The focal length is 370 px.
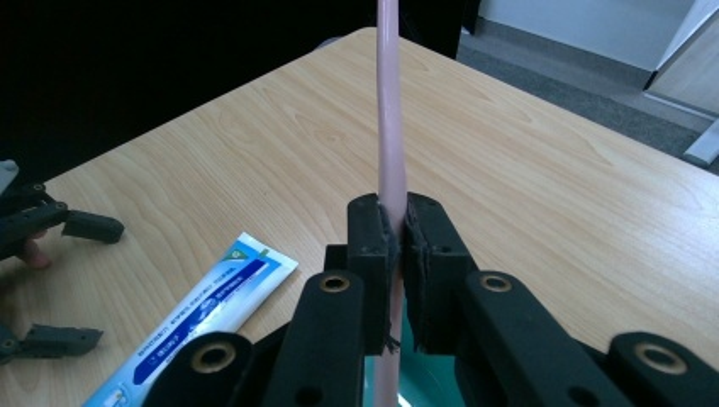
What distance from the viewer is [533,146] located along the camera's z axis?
35.2cm

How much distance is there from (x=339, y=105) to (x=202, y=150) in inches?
6.19

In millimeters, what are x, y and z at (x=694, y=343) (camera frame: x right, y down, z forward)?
(210, 88, 230)

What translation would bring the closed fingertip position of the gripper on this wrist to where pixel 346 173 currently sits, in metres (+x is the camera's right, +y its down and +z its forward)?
(-0.020, -0.034, 0.238)

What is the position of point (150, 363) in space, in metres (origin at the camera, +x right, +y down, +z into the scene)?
(-0.126, 0.097, 0.221)

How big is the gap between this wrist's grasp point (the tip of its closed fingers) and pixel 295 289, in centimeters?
18.5

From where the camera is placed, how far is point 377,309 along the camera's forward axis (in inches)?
3.04

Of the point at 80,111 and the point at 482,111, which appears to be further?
the point at 80,111

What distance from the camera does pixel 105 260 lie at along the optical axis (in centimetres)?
31.1

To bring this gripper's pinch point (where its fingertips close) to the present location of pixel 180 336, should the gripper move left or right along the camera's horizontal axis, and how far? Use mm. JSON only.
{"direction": "left", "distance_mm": 122}

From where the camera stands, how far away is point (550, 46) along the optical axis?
59.86 inches

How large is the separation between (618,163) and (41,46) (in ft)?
2.282

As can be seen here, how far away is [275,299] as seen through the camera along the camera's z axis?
0.274 metres

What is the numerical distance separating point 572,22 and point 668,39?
0.325 meters

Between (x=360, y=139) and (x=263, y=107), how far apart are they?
0.433 feet

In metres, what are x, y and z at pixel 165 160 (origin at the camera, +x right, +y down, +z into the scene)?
(-0.204, -0.045, 0.387)

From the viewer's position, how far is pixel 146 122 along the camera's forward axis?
0.627m

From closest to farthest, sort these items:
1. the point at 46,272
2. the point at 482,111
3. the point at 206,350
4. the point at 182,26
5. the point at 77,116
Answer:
the point at 206,350 → the point at 46,272 → the point at 482,111 → the point at 77,116 → the point at 182,26

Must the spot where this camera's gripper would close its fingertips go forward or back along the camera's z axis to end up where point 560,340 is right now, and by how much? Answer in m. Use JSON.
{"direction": "back", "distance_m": 0.057}

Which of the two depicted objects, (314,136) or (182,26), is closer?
(314,136)

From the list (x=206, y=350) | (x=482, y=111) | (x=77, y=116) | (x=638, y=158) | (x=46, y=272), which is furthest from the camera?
(x=77, y=116)

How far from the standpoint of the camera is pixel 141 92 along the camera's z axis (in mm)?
600

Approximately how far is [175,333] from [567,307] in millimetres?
261

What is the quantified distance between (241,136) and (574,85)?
143.7 cm

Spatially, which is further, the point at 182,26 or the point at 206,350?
the point at 182,26

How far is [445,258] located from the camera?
7.4cm

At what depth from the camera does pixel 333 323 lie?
0.199ft
